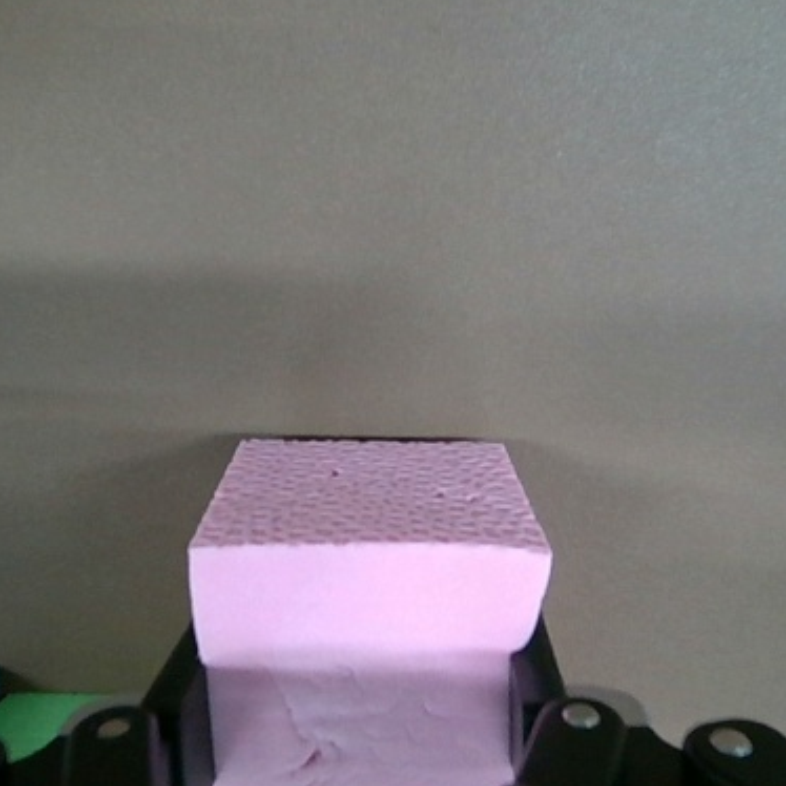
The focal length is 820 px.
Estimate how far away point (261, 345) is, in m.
0.189
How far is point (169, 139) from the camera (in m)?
0.182
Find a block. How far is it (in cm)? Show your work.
Location: (366, 576)
Endpoints: (200, 644), (522, 644)
Span in the image = 522 − 200 = 322 px
Actual span ≈ 5.4 cm
Depth = focal length × actual span ÷ span in the image = 820 × 5.4 ÷ 322 = 13.8 cm
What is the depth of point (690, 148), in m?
0.184
